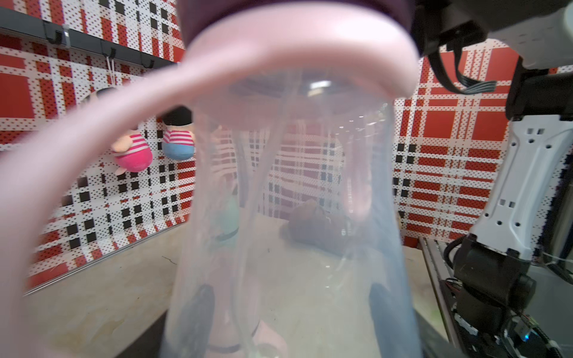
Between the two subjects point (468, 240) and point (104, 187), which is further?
point (104, 187)

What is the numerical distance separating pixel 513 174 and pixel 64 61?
828 mm

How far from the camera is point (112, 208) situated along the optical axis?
54.4 cm

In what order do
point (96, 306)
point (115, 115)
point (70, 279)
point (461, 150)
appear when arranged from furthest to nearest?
1. point (461, 150)
2. point (70, 279)
3. point (96, 306)
4. point (115, 115)

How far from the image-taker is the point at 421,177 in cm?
62.0

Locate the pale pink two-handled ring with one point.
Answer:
[295,62]

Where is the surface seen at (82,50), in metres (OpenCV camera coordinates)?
(-0.428, -0.245, 0.414)

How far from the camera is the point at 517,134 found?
0.958ft

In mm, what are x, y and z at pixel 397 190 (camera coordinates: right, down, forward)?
(350, 42, 653)

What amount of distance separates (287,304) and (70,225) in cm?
56.1

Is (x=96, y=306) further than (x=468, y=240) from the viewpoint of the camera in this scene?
Yes

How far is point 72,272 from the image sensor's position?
448mm

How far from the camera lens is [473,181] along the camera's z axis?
0.571 meters

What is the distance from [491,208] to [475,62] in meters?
0.429

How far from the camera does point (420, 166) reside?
0.615m

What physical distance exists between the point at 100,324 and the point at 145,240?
0.887ft

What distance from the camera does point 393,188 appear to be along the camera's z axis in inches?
25.89

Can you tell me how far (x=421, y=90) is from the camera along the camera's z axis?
580 millimetres
